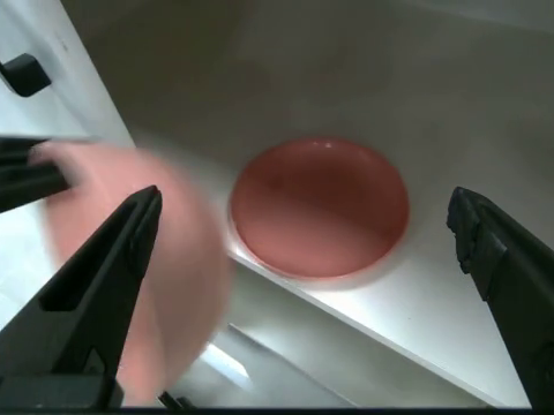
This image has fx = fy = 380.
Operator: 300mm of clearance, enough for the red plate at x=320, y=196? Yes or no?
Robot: yes
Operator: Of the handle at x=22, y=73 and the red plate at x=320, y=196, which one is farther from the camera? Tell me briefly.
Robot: That would be the red plate.
